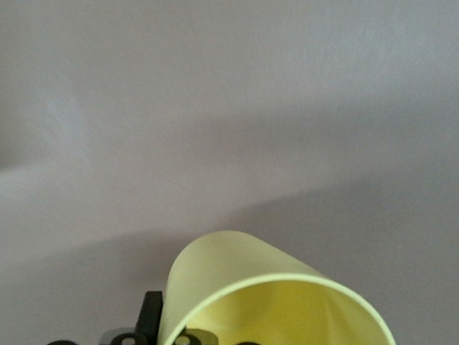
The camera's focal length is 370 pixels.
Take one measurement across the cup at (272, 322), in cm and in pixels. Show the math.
True size ≈ 7.5 cm
Edge pixels: (160, 321), (384, 323)
Apparent size = √((384 - 160)² + (323 - 321)²) = 224 px
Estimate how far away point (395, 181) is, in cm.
25.8
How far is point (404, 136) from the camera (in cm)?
25.3
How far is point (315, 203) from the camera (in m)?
0.26
